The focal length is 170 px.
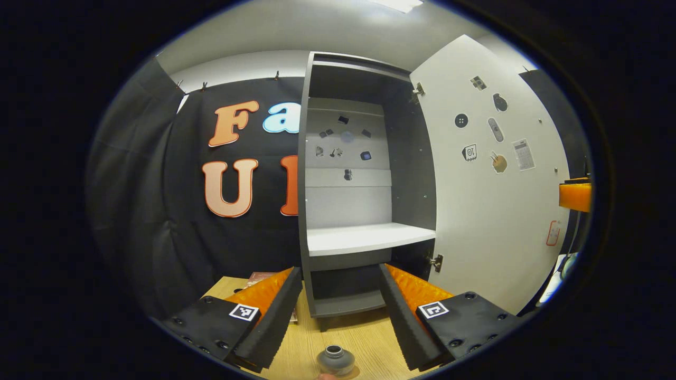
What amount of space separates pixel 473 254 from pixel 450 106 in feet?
1.354

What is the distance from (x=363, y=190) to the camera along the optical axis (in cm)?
64.4

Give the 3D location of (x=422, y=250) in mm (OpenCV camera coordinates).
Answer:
(263, 203, 444)

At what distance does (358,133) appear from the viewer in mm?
668

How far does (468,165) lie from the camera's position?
0.963ft

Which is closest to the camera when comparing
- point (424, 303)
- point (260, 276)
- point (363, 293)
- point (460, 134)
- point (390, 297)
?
point (424, 303)

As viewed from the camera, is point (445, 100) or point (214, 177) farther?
point (214, 177)

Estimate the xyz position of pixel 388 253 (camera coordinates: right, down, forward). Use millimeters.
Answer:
(218, 291, 649)

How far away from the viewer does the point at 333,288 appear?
46.0 centimetres

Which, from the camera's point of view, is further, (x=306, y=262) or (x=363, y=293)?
(x=363, y=293)

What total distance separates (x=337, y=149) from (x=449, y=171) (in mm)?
427

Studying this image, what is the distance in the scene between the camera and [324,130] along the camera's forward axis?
25.24 inches

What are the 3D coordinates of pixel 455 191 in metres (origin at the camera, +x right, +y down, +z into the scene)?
(0.286, -0.005, 0.337)

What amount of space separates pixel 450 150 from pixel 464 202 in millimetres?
151

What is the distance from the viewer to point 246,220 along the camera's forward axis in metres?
0.699

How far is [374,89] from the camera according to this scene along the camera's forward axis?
54.4 centimetres

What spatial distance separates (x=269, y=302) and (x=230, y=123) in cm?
96.7

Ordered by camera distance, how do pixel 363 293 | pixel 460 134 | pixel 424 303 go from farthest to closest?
pixel 363 293 > pixel 460 134 > pixel 424 303

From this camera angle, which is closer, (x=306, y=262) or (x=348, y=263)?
(x=306, y=262)

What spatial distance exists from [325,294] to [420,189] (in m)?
0.477

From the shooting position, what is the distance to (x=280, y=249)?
0.724m

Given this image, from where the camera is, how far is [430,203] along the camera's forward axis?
1.447 feet

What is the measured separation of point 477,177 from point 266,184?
2.542ft
